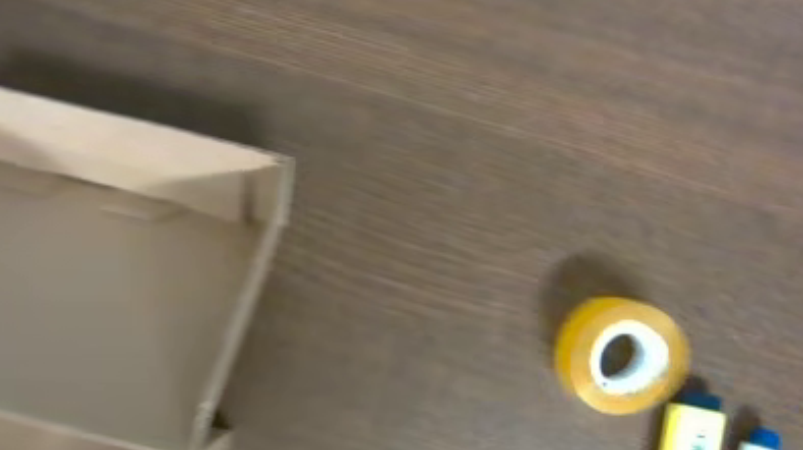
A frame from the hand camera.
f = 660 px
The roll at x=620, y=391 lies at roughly 32 cm from the camera.
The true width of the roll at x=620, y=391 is 7 cm.
